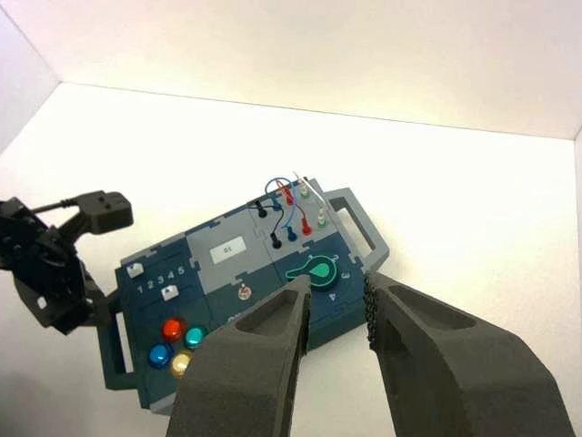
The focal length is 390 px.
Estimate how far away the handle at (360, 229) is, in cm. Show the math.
True size ≈ 12.6 cm
Endpoints: (340, 189), (379, 266)
Apparent size = √((379 - 340)² + (266 - 189)²) = 86 px
Depth = focal length × true size / apparent size = 390 × 12.6 / 86 = 57.1 cm
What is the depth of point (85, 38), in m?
0.812
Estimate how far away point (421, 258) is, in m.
0.592
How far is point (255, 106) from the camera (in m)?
0.825
